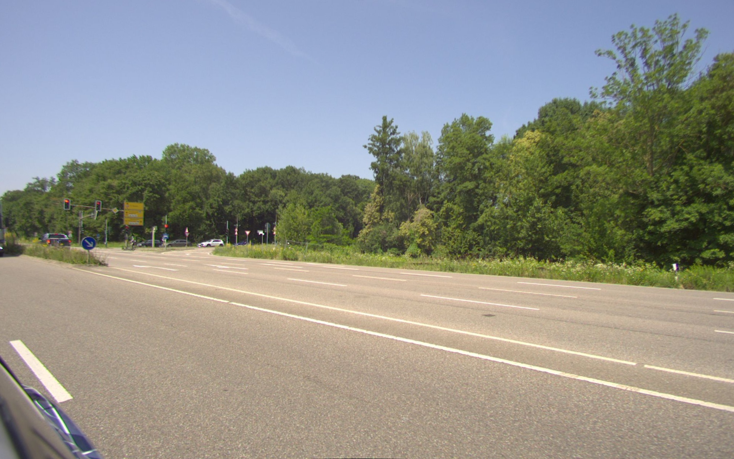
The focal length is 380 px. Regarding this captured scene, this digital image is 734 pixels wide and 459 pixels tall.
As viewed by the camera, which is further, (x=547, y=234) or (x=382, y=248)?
(x=382, y=248)

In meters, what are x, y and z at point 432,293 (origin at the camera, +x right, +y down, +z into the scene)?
(2.11, 1.90, 11.36)

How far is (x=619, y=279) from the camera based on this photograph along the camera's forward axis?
657 inches

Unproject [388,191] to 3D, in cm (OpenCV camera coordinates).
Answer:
(437, -576, 6122)

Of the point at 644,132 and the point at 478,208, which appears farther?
the point at 478,208

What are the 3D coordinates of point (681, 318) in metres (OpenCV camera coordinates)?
(6.45, 1.77, 7.68)

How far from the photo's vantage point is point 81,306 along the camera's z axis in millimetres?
8100

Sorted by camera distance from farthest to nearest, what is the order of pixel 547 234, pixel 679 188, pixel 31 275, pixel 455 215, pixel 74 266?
pixel 455 215 → pixel 547 234 → pixel 679 188 → pixel 74 266 → pixel 31 275

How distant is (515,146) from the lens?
45.0 metres

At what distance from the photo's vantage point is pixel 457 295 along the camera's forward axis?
10924 millimetres

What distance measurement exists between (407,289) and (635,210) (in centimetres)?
2059

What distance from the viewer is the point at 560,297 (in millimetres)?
10979

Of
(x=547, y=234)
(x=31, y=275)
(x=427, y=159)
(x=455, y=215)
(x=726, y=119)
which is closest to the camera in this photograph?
(x=31, y=275)

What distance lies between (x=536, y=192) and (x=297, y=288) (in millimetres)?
41237

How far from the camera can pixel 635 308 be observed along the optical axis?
9010 millimetres

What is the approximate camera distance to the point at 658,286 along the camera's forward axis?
15.6 m

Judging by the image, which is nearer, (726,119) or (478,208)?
(726,119)

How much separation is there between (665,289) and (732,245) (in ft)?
39.0

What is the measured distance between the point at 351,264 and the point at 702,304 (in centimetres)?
2003

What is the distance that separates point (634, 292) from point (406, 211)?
57.5m

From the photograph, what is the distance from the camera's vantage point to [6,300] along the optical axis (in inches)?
358

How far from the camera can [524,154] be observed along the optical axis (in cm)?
4328

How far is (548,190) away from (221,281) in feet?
163
